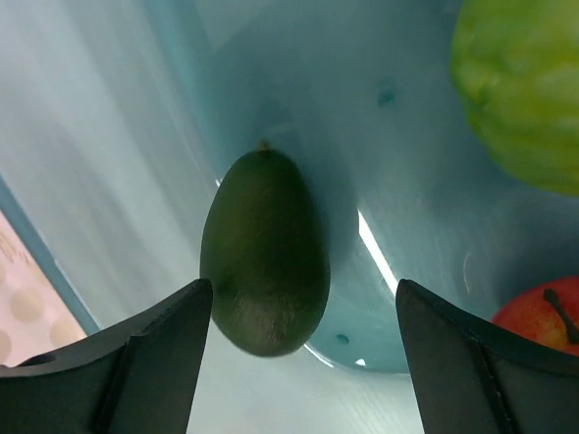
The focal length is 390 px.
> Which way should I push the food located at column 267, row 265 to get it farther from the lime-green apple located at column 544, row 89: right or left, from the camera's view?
left
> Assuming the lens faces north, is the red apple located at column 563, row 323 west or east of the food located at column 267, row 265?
east
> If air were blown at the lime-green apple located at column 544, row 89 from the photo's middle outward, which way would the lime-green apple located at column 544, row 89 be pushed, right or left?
right
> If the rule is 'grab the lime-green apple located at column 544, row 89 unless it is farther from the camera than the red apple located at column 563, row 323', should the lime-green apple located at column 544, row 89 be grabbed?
yes
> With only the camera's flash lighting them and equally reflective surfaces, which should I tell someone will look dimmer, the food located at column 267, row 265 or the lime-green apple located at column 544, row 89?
the food
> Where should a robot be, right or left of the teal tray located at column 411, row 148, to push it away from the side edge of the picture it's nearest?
right
